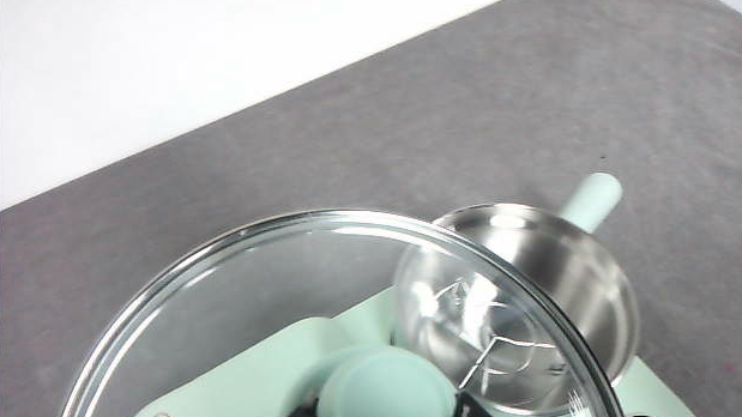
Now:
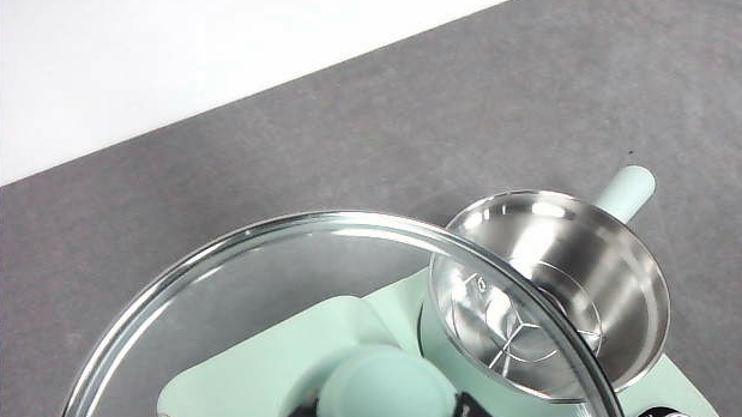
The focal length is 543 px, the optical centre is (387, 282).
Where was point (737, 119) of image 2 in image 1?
[709, 118]
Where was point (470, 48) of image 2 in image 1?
[438, 61]
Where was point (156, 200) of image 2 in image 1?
[126, 230]
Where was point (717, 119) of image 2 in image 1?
[688, 119]
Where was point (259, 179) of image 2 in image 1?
[230, 202]
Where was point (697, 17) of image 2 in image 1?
[664, 18]
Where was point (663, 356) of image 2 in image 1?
[637, 364]
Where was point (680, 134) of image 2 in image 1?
[651, 136]
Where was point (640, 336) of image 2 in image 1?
[610, 345]
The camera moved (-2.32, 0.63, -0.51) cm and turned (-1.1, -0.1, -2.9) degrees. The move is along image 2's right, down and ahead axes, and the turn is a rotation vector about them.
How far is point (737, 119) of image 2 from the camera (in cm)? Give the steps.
Match in image 1: (709, 118)
Lens distortion: small
Without the rotation = (709, 118) rotated by (1.1, 0.1, 2.9) degrees = (720, 123)
Disparity in x = 720 - 737 = -17 px
Pixels from centre = 720 - 387 = 333 px
Depth = (focal length * move right - pixels from centre * move ahead) / disparity = (543 * (-2.32) - 333 * (-0.51)) / (-17) = (-1259.76 - (-169.83)) / (-17) = -1089.93 / (-17) = 64.1 cm
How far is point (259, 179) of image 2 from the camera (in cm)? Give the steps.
Match in image 1: (230, 202)
Lens distortion: small
Without the rotation = (230, 202) rotated by (1.1, 0.1, 2.9) degrees = (235, 184)
Disparity in x = 235 - 259 = -24 px
Pixels from centre = 235 - 387 = -152 px
Depth = (focal length * move right - pixels from centre * move ahead) / disparity = (543 * (-2.32) - (-152) * (-0.51)) / (-24) = (-1259.76 - 77.52) / (-24) = -1337.28 / (-24) = 55.7 cm
